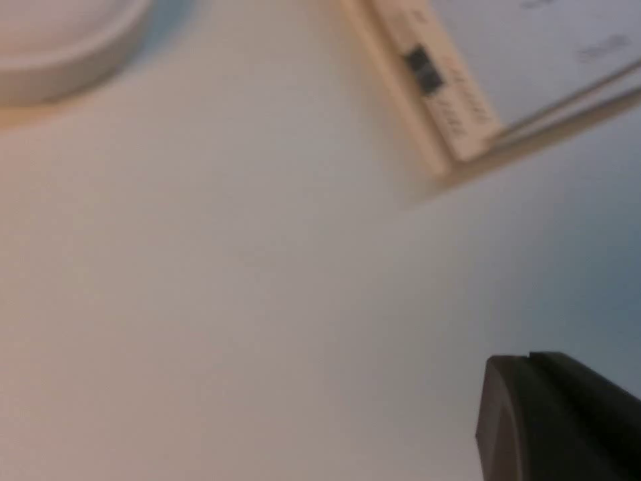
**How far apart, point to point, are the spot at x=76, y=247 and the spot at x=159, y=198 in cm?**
About 3.4cm.

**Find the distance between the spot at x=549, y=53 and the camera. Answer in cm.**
26.2cm from the camera.

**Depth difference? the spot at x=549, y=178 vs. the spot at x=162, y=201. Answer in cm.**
7.8cm.

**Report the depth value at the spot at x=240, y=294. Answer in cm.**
I'd say 22.4cm.

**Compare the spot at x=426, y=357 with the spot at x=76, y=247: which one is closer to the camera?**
It looks like the spot at x=76, y=247 is nearer.

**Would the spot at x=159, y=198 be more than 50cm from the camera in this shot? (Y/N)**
N

